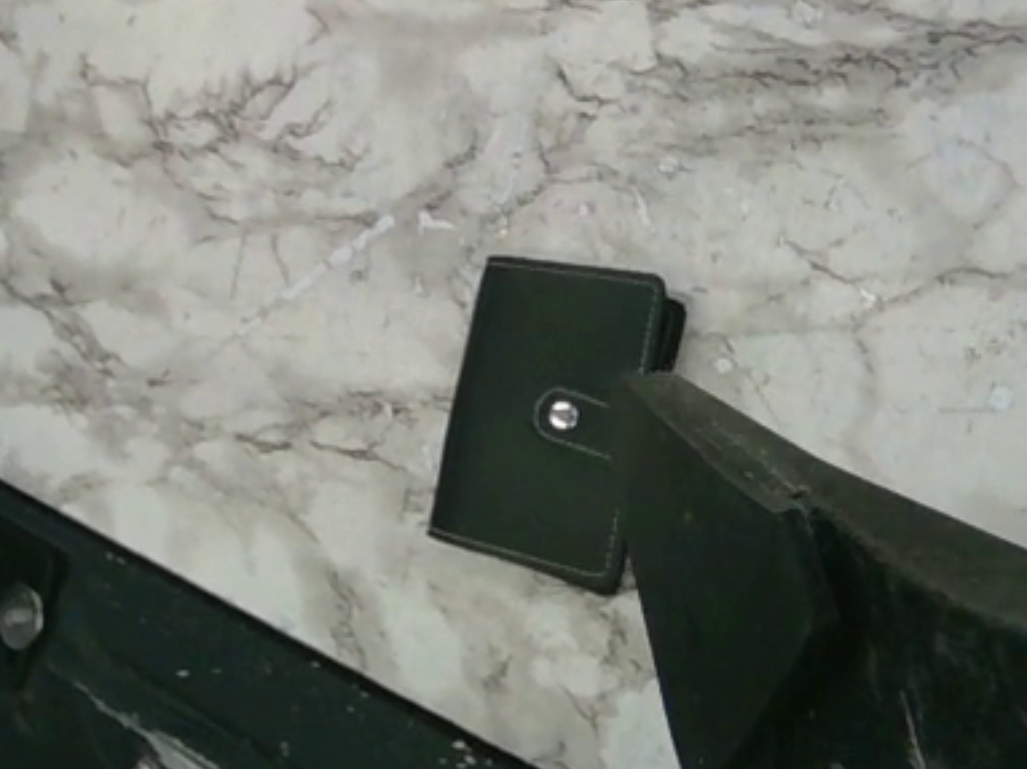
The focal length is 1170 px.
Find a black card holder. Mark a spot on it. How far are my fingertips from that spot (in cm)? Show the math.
Where the fingertips would meet: pixel (293, 398), depth ≈ 14.9 cm
Black card holder: pixel (577, 325), depth ≈ 40.1 cm
Ahead = object depth - fingertip depth = 40.1 - 14.9 = 25.2 cm
Right of the fingertips ≈ 8.6 cm
Down from the fingertips ≈ 0.6 cm
Straight-line distance = √(ahead² + right² + down²) = √(25.2² + 8.6² + 0.6²) = 26.6 cm
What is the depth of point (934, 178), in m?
0.36
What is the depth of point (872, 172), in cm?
37.3
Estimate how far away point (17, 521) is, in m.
0.57
